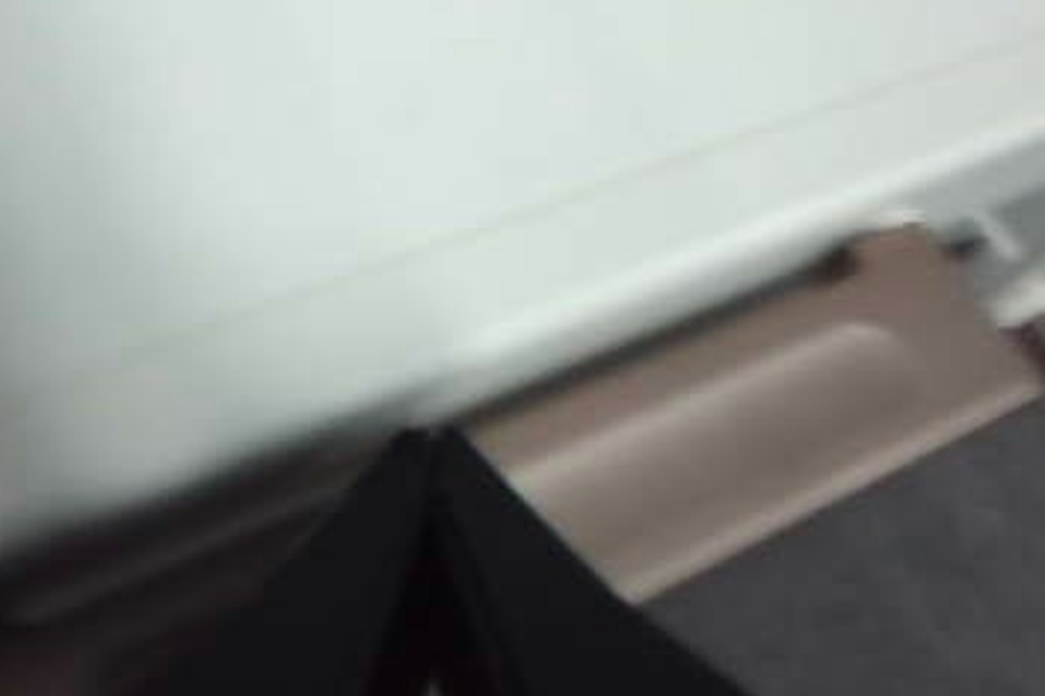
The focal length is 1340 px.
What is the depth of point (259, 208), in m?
0.131
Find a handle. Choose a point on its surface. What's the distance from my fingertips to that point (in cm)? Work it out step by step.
Where the fingertips would meet: at (438, 530), depth ~ 12.3 cm
Handle: at (765, 413), depth ~ 14.9 cm
Forward = object depth - fingertip depth = 14.9 - 12.3 = 2.6 cm
Right of the fingertips ~ 3.6 cm
Down from the fingertips ~ -0.7 cm
Straight-line distance = sqrt(forward**2 + right**2 + down**2) = sqrt(2.6**2 + 3.6**2 + (-0.7)**2) = 4.5 cm
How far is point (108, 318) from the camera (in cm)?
12.2
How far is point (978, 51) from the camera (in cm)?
16.6
